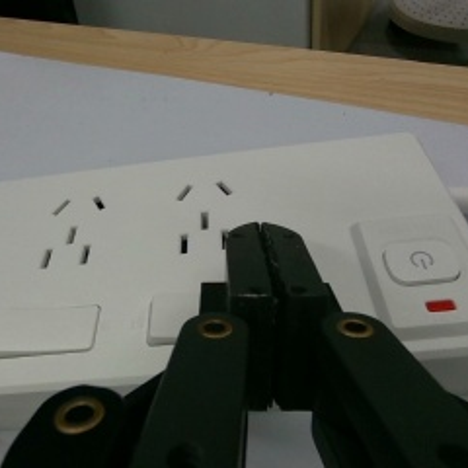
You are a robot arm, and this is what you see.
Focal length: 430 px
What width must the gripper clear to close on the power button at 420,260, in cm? About 1.8cm
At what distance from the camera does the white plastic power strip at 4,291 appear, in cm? About 12.6cm
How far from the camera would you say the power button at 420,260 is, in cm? About 11.1cm
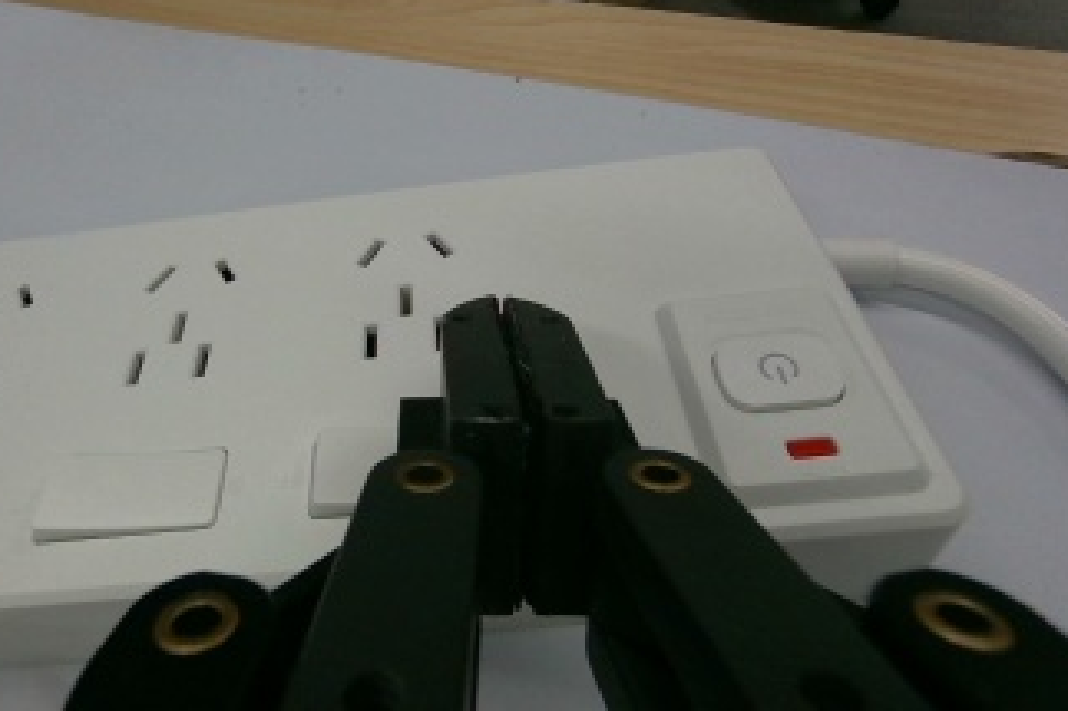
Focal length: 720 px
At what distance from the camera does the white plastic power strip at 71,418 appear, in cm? About 12.6cm
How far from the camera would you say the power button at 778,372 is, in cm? About 10.9cm
